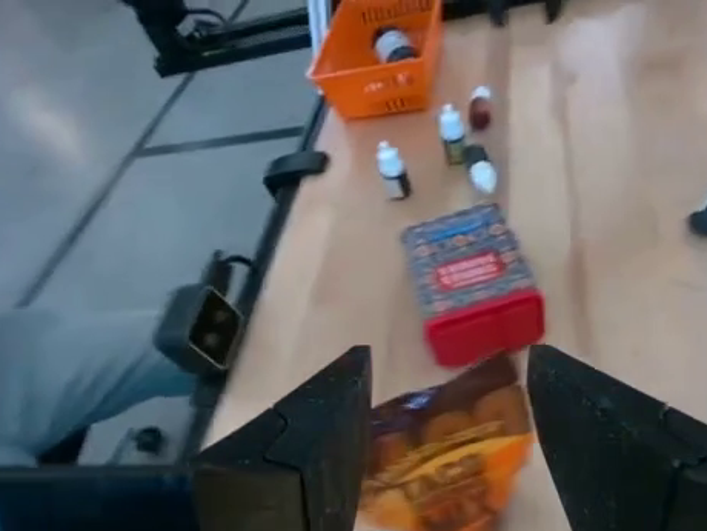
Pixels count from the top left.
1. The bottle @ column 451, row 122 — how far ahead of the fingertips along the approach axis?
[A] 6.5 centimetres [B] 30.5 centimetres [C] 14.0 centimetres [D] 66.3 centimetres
[B]
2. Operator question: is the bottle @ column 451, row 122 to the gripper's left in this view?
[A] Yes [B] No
[B]
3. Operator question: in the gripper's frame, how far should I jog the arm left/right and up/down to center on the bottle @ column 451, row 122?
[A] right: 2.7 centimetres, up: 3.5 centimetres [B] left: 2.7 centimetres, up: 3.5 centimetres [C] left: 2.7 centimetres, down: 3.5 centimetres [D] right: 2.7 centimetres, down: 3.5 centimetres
[A]
